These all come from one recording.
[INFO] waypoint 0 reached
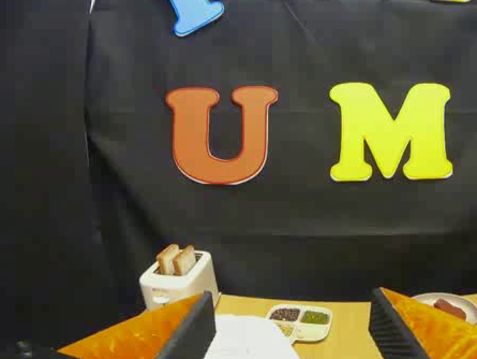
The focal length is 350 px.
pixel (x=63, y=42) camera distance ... 79.4cm
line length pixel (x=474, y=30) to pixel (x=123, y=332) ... 99.9cm
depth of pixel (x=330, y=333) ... 63.8cm
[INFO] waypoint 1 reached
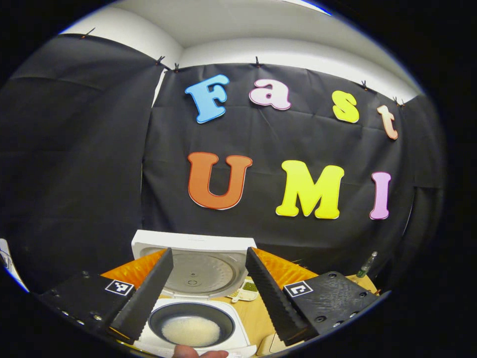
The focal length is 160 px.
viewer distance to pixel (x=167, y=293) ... 26.4cm
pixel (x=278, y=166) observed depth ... 69.3cm
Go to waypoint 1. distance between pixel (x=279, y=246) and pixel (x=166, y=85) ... 118.1cm
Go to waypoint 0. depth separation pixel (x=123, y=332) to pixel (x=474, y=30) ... 55.9cm
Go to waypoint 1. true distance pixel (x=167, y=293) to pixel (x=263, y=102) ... 91.6cm
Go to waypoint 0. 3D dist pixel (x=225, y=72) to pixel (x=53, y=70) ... 48.1cm
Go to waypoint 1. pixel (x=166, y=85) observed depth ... 73.3cm
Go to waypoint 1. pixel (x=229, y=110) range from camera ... 72.2cm
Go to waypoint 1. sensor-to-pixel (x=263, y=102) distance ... 70.1cm
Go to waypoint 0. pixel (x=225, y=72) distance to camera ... 86.2cm
